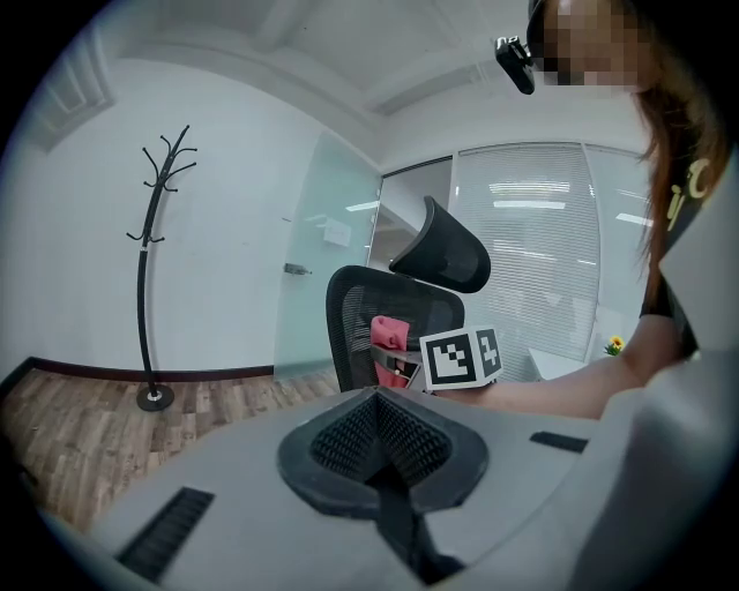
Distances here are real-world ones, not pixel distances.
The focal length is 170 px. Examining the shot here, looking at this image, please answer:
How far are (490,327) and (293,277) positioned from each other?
1.467 m

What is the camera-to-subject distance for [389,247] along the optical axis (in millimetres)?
1848

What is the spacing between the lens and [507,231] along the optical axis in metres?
1.006

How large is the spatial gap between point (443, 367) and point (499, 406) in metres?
0.083

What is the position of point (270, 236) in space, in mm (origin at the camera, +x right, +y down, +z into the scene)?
(-793, -497, 1223)

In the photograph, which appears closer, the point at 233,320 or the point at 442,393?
the point at 442,393

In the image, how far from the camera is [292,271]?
54.11 inches

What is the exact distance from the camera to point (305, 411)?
0.257 feet

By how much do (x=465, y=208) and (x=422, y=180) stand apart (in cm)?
63.1

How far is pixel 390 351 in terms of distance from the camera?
0.274 m

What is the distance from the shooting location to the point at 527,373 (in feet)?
2.843

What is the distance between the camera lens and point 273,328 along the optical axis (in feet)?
4.499

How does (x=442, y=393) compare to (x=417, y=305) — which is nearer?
(x=442, y=393)

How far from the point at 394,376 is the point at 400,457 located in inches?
8.04

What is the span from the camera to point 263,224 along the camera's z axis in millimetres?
1167

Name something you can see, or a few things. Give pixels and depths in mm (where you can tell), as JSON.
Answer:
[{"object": "chair", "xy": [393, 313]}, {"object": "glass partition", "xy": [310, 318]}, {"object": "cloth", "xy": [392, 336], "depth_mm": 291}]

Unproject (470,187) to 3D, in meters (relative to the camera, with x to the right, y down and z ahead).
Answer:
(0.816, -0.916, 1.176)

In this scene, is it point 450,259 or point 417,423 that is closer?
point 417,423
